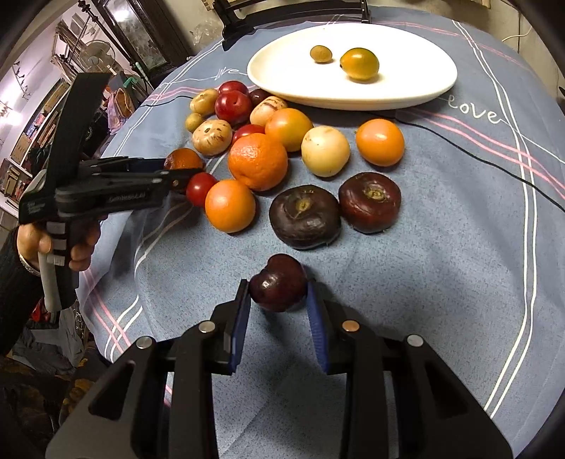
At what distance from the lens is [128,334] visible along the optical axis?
0.154m

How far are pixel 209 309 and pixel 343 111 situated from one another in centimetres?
20.6

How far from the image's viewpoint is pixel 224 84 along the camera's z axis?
8.52 inches

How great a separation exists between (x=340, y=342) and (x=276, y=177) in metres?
0.117

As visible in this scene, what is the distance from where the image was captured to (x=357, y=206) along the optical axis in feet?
0.405

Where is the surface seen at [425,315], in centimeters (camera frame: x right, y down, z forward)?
(8.6, 5.0, 9.9)

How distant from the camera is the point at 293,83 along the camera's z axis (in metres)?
0.209

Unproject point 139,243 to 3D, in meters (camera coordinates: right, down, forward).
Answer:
(-0.135, 0.012, 0.178)

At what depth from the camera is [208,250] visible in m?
0.165

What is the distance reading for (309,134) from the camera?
144mm

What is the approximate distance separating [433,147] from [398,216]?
0.075 metres

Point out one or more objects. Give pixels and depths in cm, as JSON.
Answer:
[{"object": "dark plum", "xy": [279, 282], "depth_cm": 10.8}]

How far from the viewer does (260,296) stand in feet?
0.358

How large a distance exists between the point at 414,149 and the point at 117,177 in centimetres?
22.1

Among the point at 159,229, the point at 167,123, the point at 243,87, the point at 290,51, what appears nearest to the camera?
the point at 159,229

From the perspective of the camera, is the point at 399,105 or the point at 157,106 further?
the point at 157,106

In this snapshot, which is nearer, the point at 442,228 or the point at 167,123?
the point at 442,228

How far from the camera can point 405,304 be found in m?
0.107
